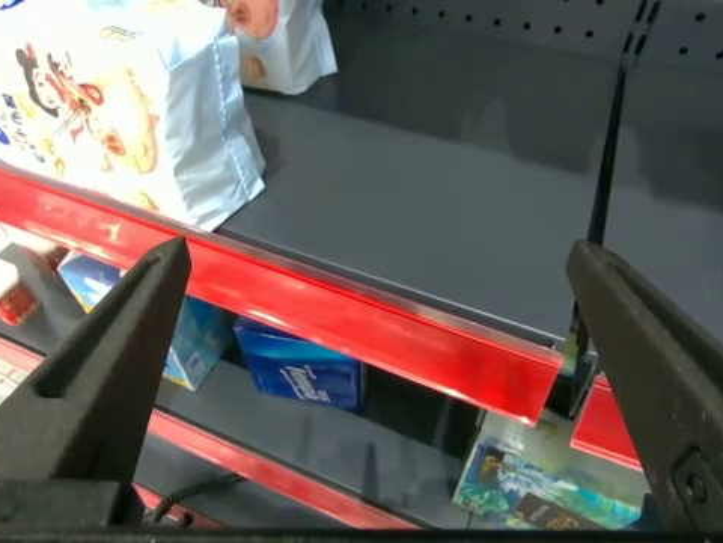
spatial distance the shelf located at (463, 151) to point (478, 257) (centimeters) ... 9.3
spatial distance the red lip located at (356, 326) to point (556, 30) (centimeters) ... 31.6
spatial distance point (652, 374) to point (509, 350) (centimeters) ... 15.2
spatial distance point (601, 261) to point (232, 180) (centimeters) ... 22.0
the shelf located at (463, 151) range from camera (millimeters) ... 334
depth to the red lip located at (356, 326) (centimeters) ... 27.1
